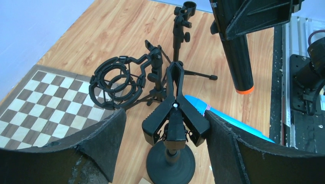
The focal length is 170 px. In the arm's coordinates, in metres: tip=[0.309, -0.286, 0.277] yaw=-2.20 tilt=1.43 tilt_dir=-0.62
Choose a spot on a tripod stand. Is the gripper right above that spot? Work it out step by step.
Tripod stand: pixel (180, 34)
Going straight down, the gripper lands at: (163, 112)
Error right in the image: about 0.028 m
Error up in the image: about 0.226 m
Image right, in the arm's axes = (cos(yaw), sin(yaw)) = (cos(-2.20), sin(-2.20)) = (-0.589, -0.808)
Image up, in the arm's axes = (-sin(yaw), cos(yaw)) = (0.808, -0.589)
Move = error right * image right + error up * image up = 0.028 * (-0.589, -0.808) + 0.226 * (0.808, -0.589) = (0.166, -0.156) m
New position = tip + move = (0.309, -0.286) + (0.166, -0.156) = (0.475, -0.442) m
Length of the move = sqrt(0.166^2 + (-0.156)^2) = 0.228 m
Lined up (within 0.02 m)? 0.228 >= 0.02, so no
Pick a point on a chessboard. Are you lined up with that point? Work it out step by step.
Chessboard: pixel (45, 103)
Going straight down, the gripper lands at: (163, 112)
Error right in the image: about -0.317 m
Error up in the image: about 0.132 m
Image right, in the arm's axes = (cos(yaw), sin(yaw)) = (cos(-2.20), sin(-2.20)) = (-0.589, -0.808)
Image up, in the arm's axes = (-sin(yaw), cos(yaw)) = (0.808, -0.589)
Move = error right * image right + error up * image up = -0.317 * (-0.589, -0.808) + 0.132 * (0.808, -0.589) = (0.293, 0.178) m
New position = tip + move = (0.309, -0.286) + (0.293, 0.178) = (0.602, -0.108) m
Length of the move = sqrt(0.293^2 + 0.178^2) = 0.343 m
Lined up (within 0.02 m)? 0.343 >= 0.02, so no
